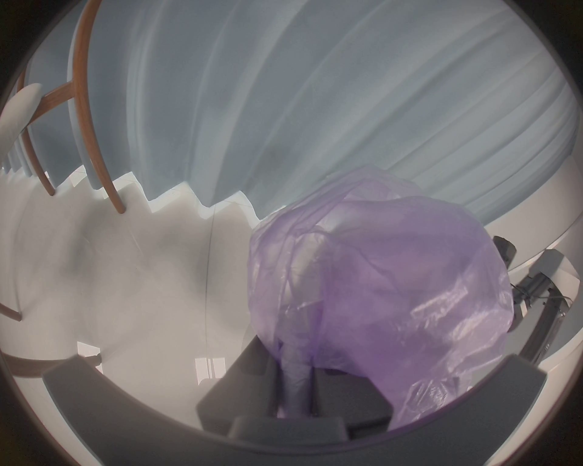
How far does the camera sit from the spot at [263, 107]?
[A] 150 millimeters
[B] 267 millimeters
B
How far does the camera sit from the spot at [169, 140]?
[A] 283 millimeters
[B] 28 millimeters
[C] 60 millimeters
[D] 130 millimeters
A
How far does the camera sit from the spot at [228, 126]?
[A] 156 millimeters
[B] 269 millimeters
B
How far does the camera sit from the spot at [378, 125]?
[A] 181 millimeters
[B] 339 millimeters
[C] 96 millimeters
B
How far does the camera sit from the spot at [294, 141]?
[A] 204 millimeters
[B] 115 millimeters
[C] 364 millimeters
C
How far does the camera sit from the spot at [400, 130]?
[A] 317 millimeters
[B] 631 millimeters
A
